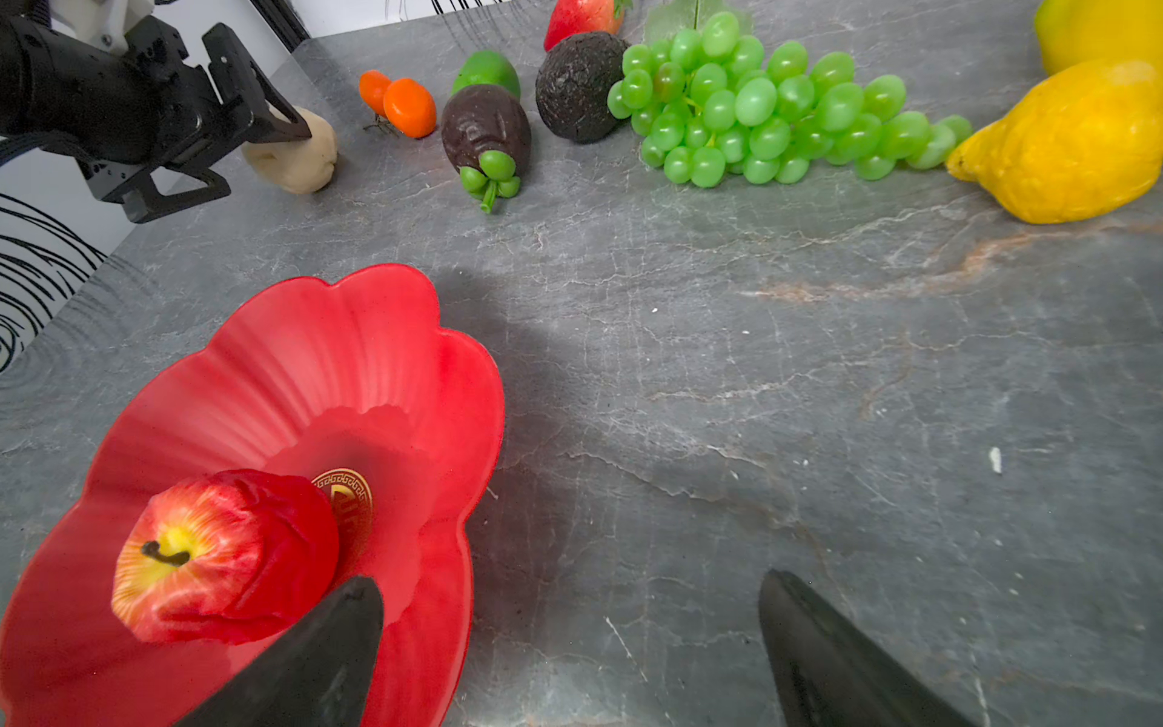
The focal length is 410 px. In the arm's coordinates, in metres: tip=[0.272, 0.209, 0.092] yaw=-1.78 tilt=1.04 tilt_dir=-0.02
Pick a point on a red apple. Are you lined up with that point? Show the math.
Red apple: at (220, 553)
Going straight down, the gripper lands at: (628, 604)
Error right in the image ≈ -0.144 m
Error up in the image ≈ 0.017 m
Image right, in the arm's axes = (cos(yaw), sin(yaw)) = (cos(-1.78), sin(-1.78)) = (-0.208, -0.978)
Image up, in the arm's axes = (-sin(yaw), cos(yaw)) = (0.978, -0.208)
Move = error right × image right + error up × image up = -0.144 × (-0.208, -0.978) + 0.017 × (0.978, -0.208) = (0.047, 0.137) m
Goal = tip + move = (0.272, 0.209) + (0.047, 0.137) = (0.319, 0.346) m
Length of the move = √(0.047² + 0.137²) = 0.145 m
Lined up (within 0.02 m)? 0.145 ≥ 0.02, so no
